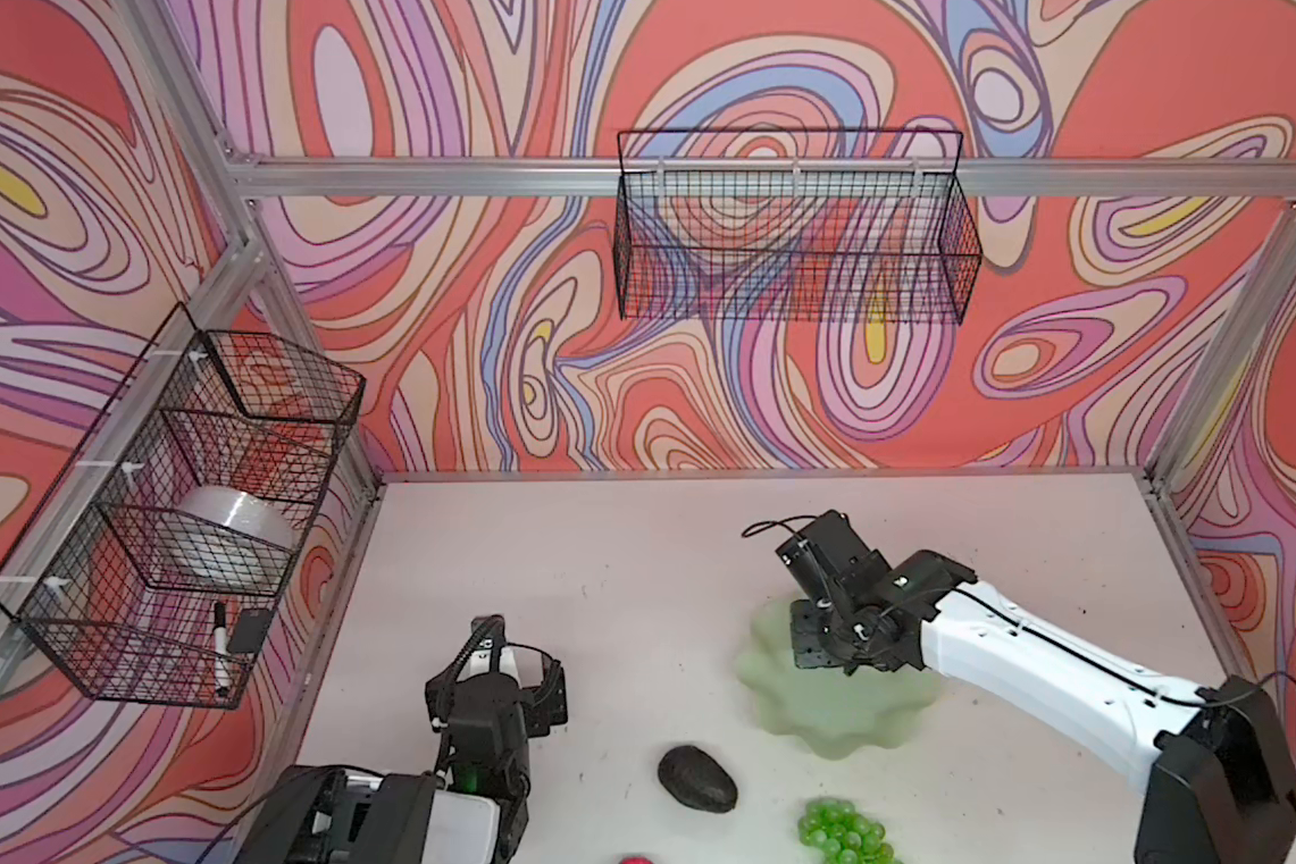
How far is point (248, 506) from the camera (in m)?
0.751
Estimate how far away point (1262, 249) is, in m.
1.014
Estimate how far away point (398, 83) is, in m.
0.862
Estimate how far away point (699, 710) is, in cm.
99.1
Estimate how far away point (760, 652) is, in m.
0.998
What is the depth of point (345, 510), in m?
1.227
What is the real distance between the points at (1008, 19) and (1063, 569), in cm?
66.0
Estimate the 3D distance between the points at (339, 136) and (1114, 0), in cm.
81.4
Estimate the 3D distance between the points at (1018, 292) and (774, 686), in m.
0.583
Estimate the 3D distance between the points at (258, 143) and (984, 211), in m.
0.815
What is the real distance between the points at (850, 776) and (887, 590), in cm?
37.4
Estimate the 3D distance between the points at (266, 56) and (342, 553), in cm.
62.0
